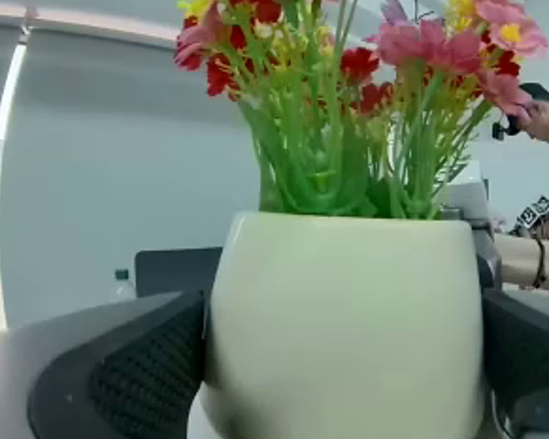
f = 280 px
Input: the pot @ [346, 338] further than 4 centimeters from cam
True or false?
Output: True
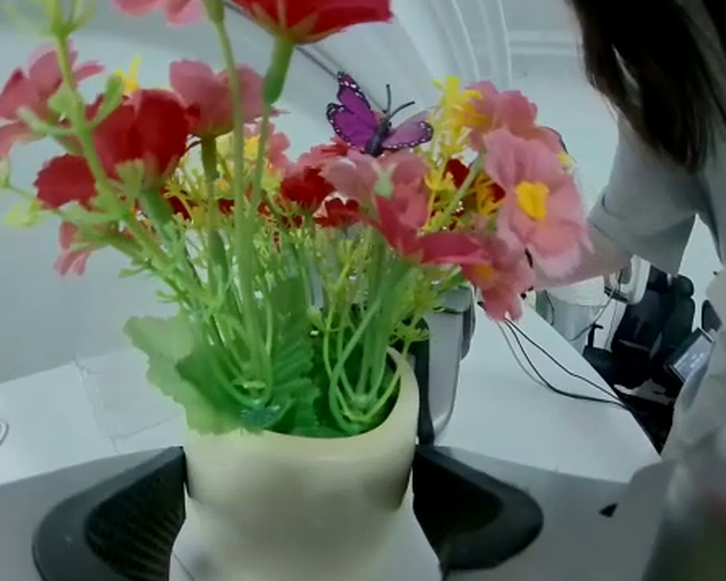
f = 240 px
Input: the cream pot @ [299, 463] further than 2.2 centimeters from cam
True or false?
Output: True
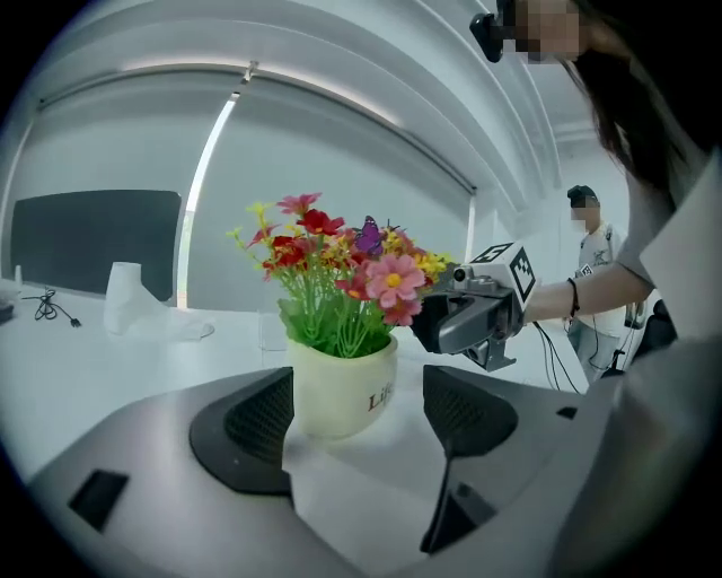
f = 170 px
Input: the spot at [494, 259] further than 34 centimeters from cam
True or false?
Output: False
